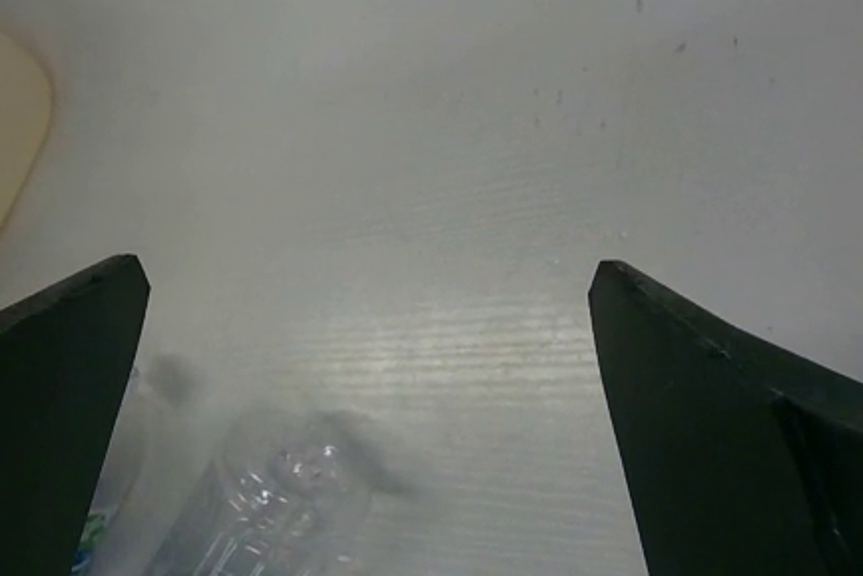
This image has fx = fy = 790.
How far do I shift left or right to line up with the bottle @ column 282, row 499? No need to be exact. Left by 4 centimetres
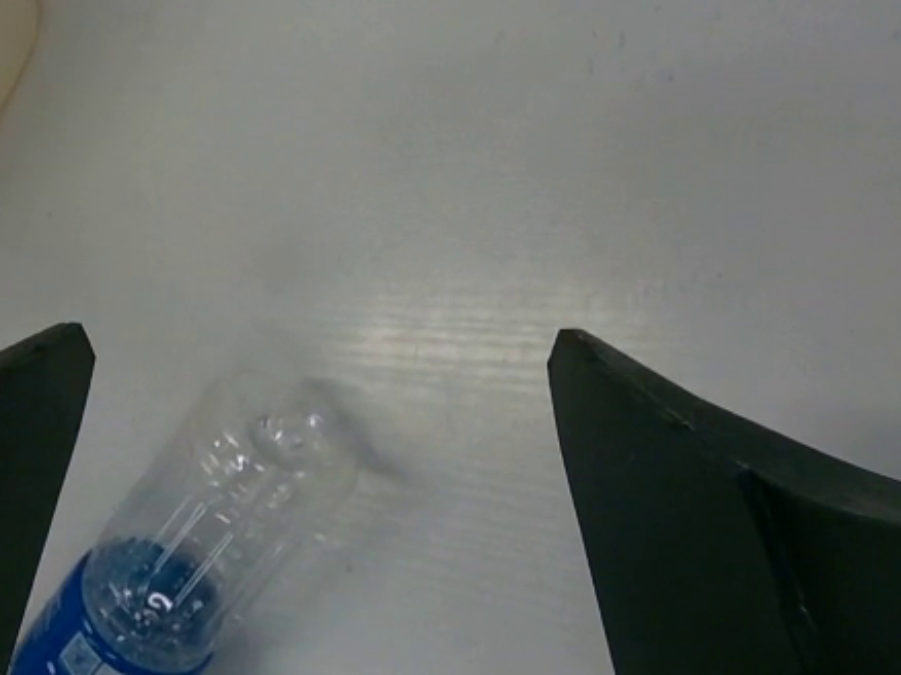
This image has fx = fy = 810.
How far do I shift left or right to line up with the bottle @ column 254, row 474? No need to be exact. Left by 3 centimetres
